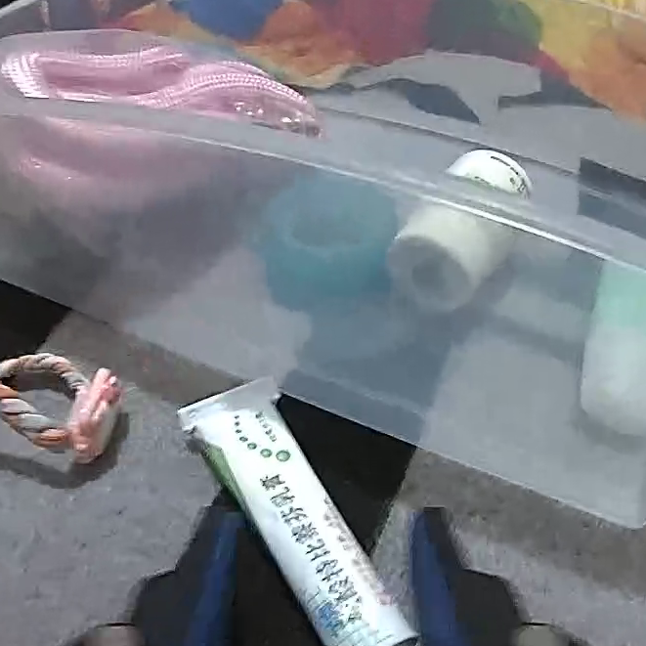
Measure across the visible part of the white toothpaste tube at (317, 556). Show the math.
Real span ≈ 1.6 cm
Edges: (284, 578), (354, 534)
Span in the image = √((354 - 284)² + (578 - 534)²) = 83 px
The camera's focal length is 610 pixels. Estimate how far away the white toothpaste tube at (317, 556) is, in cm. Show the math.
Distance = focal length × real span / span in the image = 610 × 1.6 / 83 = 11.8 cm
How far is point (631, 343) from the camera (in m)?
0.089
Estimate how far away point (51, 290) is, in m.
0.169
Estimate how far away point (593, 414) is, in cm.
10.5
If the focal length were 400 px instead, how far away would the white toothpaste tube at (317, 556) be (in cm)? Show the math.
Distance = focal length × real span / span in the image = 400 × 1.6 / 83 = 7.7 cm
